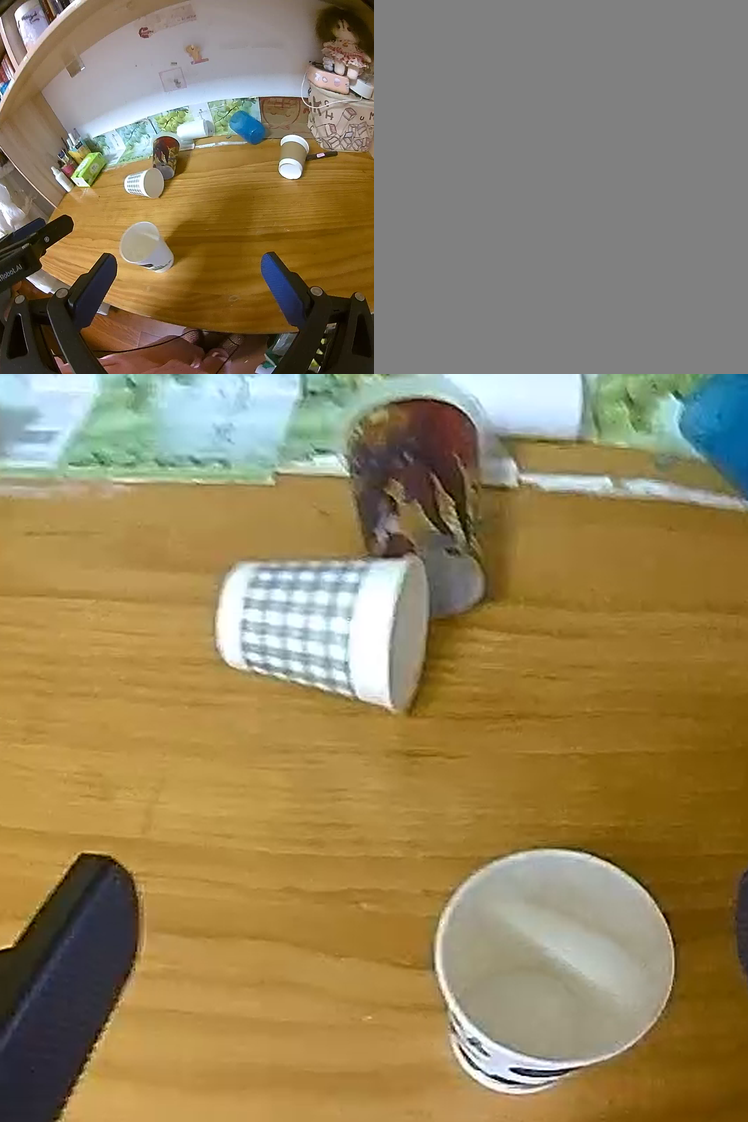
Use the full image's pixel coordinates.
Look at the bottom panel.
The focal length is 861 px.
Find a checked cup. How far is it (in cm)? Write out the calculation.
Location: (325, 631)
Edge pixels: (322, 561), (322, 692)
Span in the image = 692 - 561 = 131 px
Physical span ~ 5.9 cm
Distance from the camera = focal length * physical span / span in the image = 861 * 5.9 / 131 = 38.8 cm
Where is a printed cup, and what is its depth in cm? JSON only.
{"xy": [417, 484], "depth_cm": 42.7}
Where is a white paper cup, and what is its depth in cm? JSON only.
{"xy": [553, 968], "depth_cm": 24.7}
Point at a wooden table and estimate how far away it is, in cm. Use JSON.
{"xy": [149, 792], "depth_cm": 36.8}
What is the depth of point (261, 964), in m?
0.318
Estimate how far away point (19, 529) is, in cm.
48.6
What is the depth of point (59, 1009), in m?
0.084
